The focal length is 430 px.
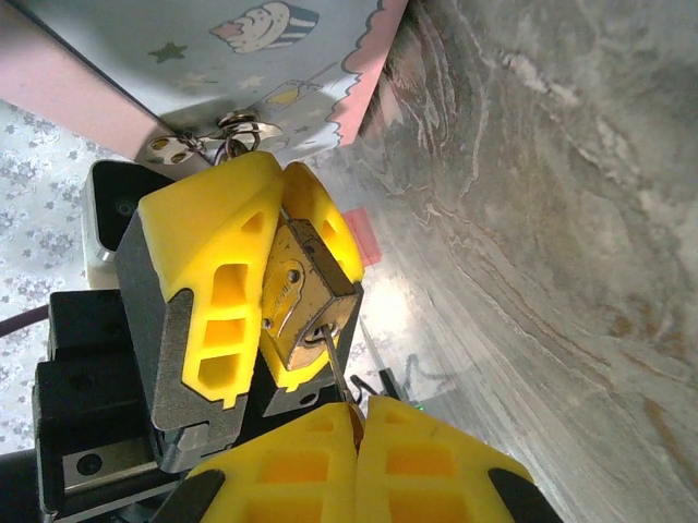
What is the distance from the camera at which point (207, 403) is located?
0.368ft

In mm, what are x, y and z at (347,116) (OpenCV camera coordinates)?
(-1, -56, 163)

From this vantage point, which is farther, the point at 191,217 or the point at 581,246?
the point at 191,217

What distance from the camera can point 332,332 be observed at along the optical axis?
10.3 centimetres

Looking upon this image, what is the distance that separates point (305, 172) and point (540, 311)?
6.4 cm

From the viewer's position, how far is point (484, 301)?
107 mm

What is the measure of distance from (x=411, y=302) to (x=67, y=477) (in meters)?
0.146

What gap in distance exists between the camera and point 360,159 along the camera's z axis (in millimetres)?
216

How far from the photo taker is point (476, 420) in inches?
6.21

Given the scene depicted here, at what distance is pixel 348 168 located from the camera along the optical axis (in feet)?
0.884

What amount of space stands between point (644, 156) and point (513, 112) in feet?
0.083

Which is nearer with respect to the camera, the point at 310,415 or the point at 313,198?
the point at 310,415

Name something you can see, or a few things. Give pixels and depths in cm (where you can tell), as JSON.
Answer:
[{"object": "brass padlock", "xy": [309, 296], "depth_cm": 9.7}, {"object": "thin key", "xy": [333, 364]}]

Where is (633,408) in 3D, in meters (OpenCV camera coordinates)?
(0.041, 0.021, 0.061)

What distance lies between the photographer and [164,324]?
9.7 cm

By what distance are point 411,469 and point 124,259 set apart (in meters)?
0.098

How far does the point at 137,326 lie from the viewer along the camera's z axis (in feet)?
0.371

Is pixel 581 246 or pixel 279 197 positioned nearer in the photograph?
pixel 581 246
